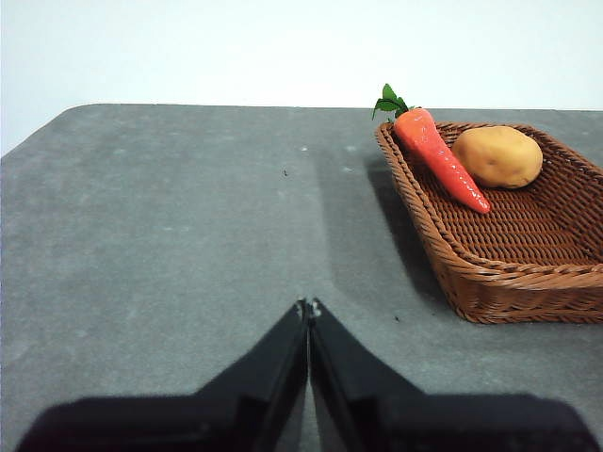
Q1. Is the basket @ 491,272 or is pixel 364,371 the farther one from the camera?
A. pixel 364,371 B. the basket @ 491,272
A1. B.

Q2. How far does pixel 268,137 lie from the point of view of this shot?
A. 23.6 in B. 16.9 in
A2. A.

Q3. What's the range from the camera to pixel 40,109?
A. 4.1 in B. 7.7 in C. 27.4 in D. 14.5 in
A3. C.

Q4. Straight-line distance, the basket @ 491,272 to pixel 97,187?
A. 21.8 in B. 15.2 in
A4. B.

